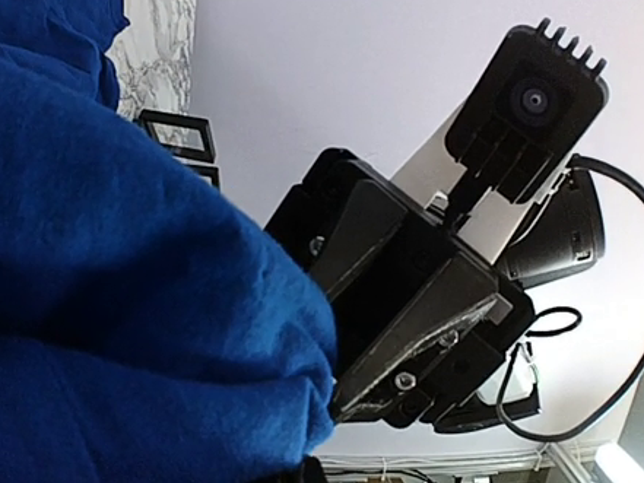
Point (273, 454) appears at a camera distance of 0.08 m.
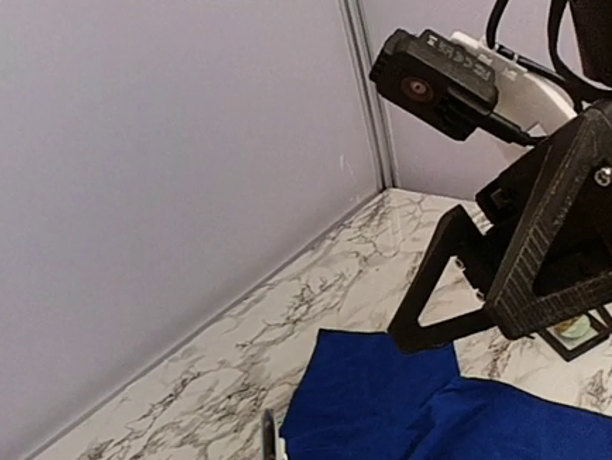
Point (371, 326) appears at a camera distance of 0.59 m.
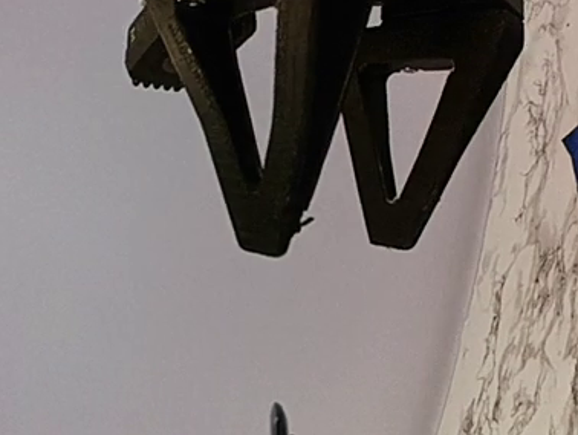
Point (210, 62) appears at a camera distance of 0.12 m.
